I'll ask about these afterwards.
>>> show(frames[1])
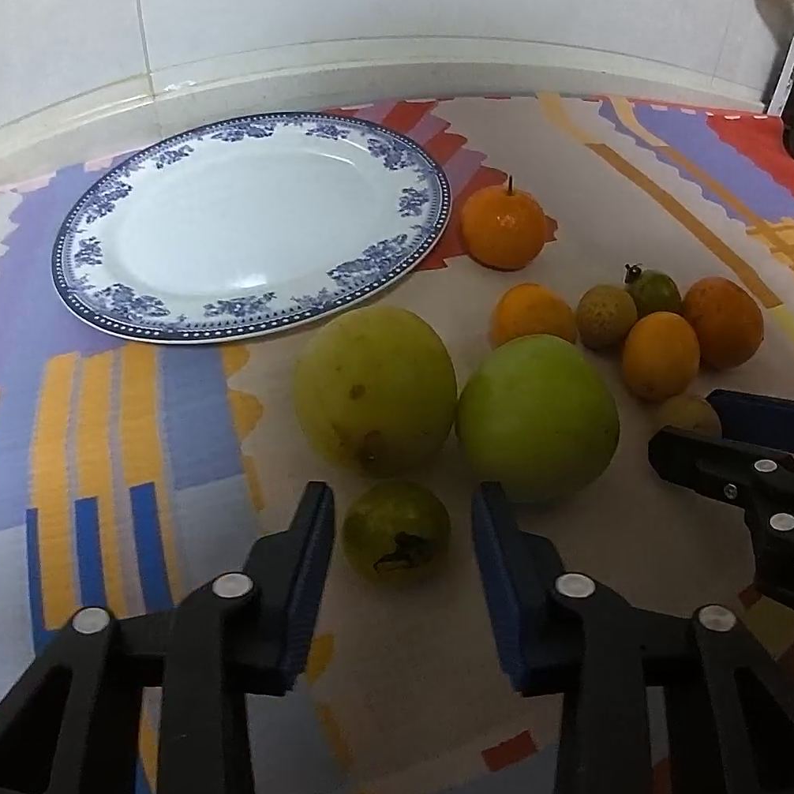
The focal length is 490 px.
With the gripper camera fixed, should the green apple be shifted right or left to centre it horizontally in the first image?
left
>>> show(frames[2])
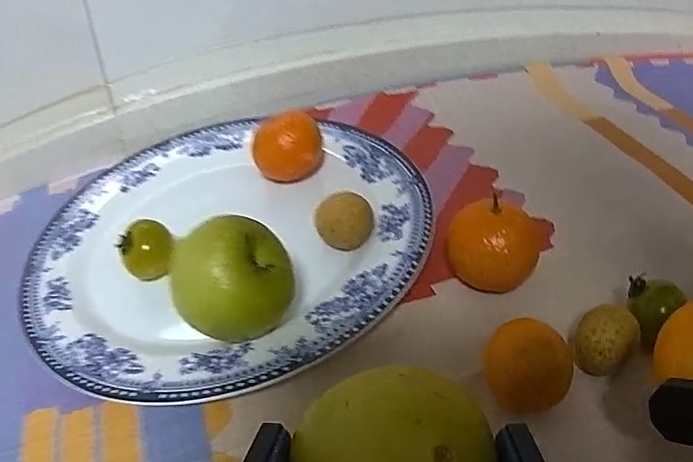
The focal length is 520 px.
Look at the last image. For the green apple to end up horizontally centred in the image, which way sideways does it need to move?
right
